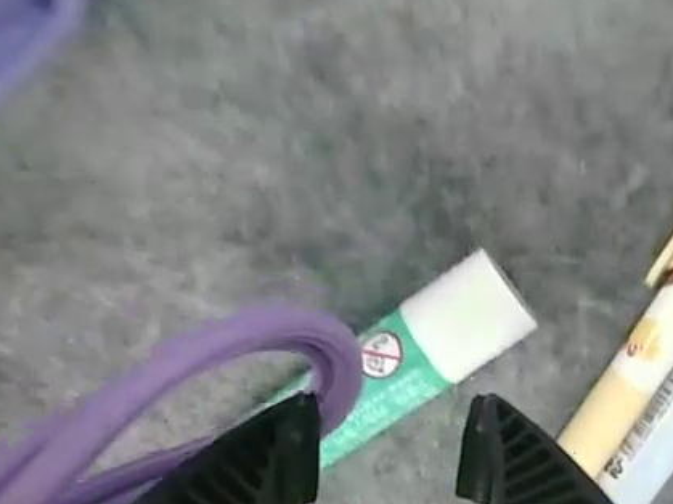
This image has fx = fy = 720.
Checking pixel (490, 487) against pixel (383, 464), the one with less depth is pixel (490, 487).
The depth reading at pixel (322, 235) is 0.161 metres.
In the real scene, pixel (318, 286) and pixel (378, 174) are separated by 0.028 metres, point to point.
